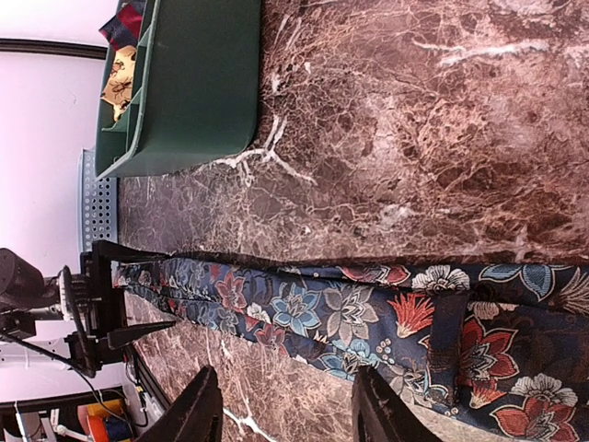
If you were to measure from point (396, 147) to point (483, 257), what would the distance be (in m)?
0.06

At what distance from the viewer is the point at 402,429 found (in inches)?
2.27

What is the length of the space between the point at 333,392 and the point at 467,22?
7.76 inches

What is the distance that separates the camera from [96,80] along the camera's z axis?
726mm

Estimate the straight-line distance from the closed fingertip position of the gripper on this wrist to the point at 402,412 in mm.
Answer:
41

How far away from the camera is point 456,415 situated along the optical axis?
0.10 m

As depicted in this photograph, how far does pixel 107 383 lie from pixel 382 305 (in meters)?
0.99

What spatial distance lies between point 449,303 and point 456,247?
2.3 cm

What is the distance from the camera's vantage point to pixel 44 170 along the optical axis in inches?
25.97

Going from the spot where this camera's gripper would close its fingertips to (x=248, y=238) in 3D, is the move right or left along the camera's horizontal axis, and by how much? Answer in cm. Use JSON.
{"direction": "left", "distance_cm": 2.7}

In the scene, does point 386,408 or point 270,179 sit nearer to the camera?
point 386,408

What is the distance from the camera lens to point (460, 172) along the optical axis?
0.357 feet

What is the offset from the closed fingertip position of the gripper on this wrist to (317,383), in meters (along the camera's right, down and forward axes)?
(0.019, 0.044, 0.077)

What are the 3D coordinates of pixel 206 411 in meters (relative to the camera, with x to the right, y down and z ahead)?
(-0.023, 0.054, 0.077)

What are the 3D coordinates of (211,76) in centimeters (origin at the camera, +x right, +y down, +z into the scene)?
(-4.5, -8.7, 17.3)

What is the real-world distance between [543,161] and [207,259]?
253 mm

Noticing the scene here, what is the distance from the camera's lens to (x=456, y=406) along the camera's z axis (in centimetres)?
9.6

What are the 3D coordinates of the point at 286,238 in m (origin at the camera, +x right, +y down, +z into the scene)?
(0.001, 0.010, 0.190)

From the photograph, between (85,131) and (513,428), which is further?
(85,131)

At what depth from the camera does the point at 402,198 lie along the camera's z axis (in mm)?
130

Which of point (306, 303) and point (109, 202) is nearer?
point (306, 303)

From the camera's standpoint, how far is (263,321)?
19.5 cm

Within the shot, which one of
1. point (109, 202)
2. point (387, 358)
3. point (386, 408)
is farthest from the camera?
point (109, 202)

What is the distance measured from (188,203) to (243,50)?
165mm

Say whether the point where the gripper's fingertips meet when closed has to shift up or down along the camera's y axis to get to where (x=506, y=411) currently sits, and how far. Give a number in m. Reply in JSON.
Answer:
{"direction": "down", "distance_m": 0.018}

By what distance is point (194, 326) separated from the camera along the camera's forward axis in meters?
0.30

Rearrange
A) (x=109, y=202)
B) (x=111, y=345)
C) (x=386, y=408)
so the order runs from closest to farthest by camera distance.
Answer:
(x=386, y=408) → (x=111, y=345) → (x=109, y=202)
